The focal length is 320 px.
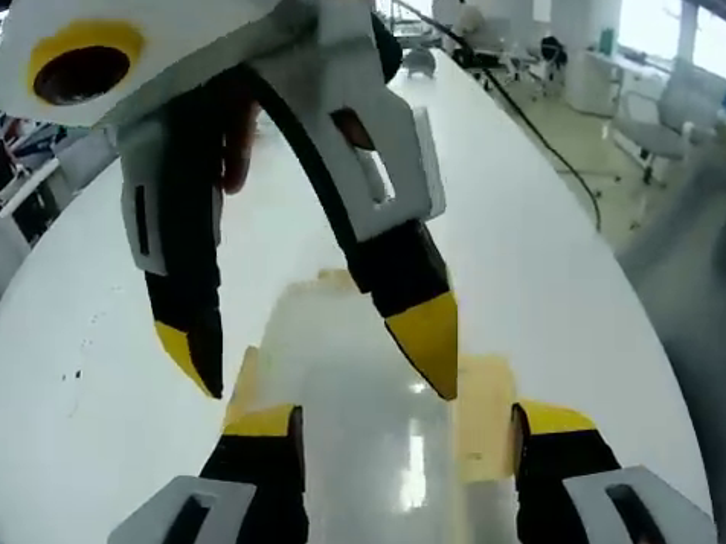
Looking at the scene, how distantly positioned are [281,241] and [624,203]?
2064 millimetres

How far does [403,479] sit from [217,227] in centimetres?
17.4

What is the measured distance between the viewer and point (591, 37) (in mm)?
2395

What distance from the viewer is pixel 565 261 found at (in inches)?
10.73

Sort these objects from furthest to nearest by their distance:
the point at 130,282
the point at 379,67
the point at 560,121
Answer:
the point at 560,121, the point at 130,282, the point at 379,67

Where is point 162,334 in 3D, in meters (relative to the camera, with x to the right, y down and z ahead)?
(-0.088, 0.028, 0.119)

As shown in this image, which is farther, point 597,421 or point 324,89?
point 597,421

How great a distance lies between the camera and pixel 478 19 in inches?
93.75

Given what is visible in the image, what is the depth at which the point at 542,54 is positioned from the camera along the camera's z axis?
2727 mm

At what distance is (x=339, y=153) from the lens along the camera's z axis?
7.9cm

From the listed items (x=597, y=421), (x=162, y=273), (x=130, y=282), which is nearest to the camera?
(x=162, y=273)

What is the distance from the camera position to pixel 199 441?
19.9 cm

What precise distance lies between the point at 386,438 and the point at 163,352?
219 mm

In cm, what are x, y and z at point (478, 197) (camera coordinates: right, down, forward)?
(13.7, -9.0, 36.3)

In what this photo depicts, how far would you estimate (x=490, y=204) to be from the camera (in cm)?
35.1

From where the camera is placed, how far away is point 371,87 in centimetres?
7.3

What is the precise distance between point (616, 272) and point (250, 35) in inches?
13.58

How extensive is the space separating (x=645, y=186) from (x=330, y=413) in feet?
8.119

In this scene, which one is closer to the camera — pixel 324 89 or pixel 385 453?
pixel 324 89

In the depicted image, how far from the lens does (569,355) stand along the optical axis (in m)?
0.206

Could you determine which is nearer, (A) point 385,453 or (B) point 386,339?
(A) point 385,453

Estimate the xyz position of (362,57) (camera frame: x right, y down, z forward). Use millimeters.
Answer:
(-2, -55, 70)

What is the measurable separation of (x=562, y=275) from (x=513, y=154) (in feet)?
0.854
